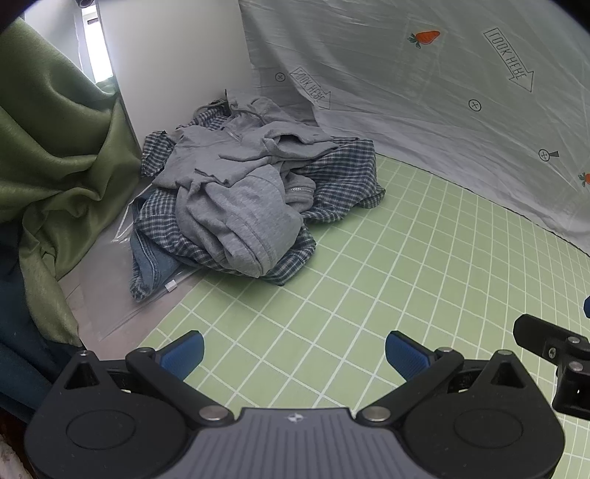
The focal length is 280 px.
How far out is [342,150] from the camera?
0.445 meters

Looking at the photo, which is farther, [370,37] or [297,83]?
[297,83]

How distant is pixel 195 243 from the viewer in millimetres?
376

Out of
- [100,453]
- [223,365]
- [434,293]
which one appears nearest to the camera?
[100,453]

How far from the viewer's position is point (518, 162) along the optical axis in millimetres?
414

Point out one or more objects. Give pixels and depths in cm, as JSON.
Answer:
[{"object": "grey hoodie", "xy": [243, 217], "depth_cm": 35.1}, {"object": "plaid shirt", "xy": [343, 177], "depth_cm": 45.9}, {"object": "green grid mat", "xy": [424, 265], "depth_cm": 37.9}, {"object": "white panel", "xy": [173, 66], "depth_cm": 44.1}]

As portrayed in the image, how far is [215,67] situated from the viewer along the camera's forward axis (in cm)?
51.0

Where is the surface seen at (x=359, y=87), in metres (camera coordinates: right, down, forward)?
(0.161, -0.446, 0.562)

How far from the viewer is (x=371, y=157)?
0.451 m

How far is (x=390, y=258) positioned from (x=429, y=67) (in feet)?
1.452

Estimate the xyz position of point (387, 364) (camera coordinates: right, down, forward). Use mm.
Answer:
(106, 111, 289)

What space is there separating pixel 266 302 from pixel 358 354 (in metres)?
0.136

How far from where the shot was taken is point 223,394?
278 mm

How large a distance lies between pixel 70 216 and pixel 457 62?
2.866ft

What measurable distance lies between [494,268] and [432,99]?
1.312 ft

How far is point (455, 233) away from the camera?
16.55 inches

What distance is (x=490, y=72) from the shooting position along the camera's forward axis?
0.333 metres

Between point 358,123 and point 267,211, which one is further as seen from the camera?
point 358,123
